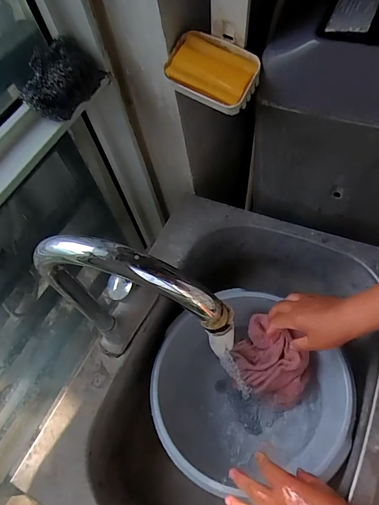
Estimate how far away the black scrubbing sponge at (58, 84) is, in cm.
50.6
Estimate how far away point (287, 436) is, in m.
0.504
